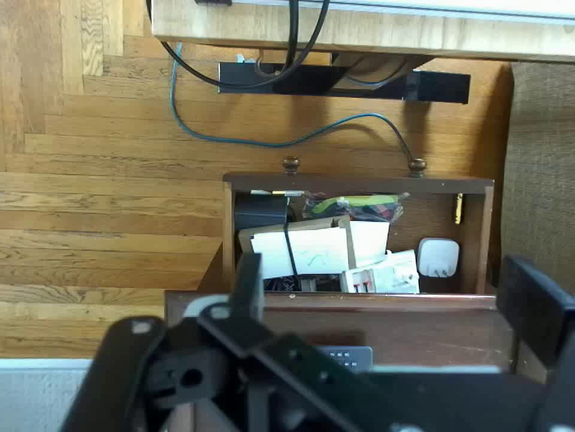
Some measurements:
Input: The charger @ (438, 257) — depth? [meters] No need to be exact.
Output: 0.67m
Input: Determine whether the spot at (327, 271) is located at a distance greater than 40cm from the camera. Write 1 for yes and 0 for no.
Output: 1
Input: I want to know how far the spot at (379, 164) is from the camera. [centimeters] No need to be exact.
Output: 122cm
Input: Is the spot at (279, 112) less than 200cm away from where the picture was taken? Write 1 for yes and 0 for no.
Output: 1
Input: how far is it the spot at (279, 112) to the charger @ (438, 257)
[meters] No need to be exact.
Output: 0.67m
